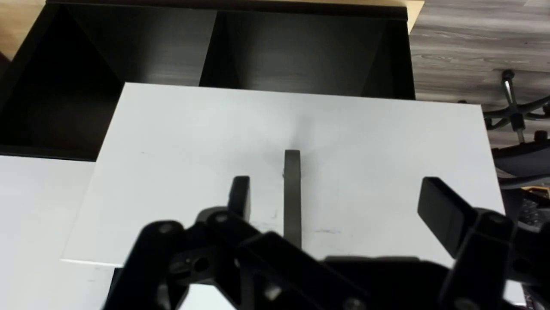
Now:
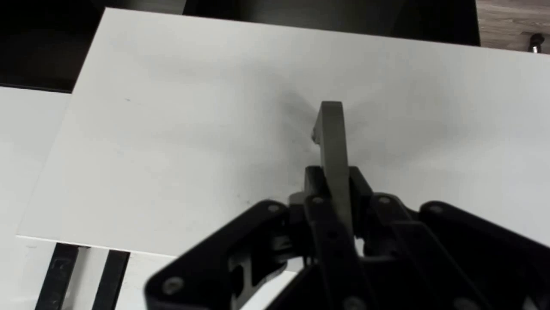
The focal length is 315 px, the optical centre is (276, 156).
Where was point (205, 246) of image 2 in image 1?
on the gripper
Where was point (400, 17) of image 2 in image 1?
[367, 81]
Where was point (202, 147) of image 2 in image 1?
hidden
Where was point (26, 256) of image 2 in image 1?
[88, 288]
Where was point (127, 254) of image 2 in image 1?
hidden
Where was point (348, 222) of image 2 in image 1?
on the gripper
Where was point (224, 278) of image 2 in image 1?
on the gripper
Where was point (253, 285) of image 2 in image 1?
on the gripper
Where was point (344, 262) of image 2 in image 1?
on the gripper
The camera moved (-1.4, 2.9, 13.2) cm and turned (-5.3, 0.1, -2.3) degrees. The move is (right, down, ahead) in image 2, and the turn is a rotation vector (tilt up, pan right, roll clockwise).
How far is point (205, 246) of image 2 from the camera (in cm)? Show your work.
In image 1: it moves with the camera, so can't triangulate
Depth by eye ~ 9.8 cm
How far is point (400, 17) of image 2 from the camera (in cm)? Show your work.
In image 1: (367, 81)
Lens distortion: small
With the camera's turn undone = (367, 81) rotated by (5.3, -0.1, 2.3) degrees = (372, 53)
Disparity in y = 53 - 17 = 36 px
Pixels from centre = 53 - 156 = -103 px
Depth = (focal length * move down - pixels from centre * move ahead) / disparity = (315 * 2.9 - (-103) * 13.2) / 36 = (913.5 - (-1359.6)) / 36 = 2273.1 / 36 = 63.1 cm
